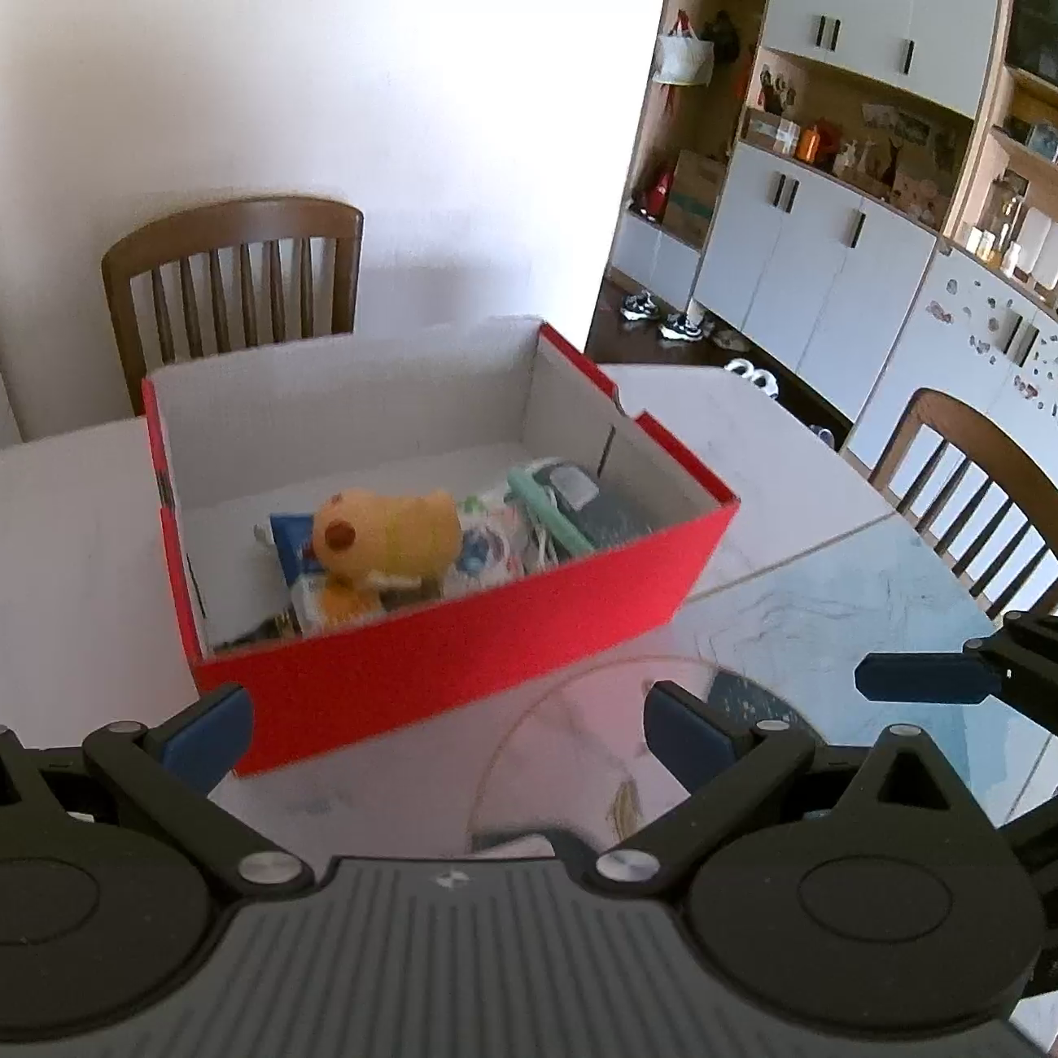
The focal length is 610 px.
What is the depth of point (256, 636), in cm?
29.8
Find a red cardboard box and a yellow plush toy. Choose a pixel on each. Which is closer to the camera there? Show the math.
Red cardboard box: pixel (254, 435), depth ≈ 38.0 cm
Yellow plush toy: pixel (381, 541), depth ≈ 27.1 cm
Depths: 27.1 < 38.0
Closer to the camera: yellow plush toy
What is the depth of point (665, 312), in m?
2.598
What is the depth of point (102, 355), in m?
0.972
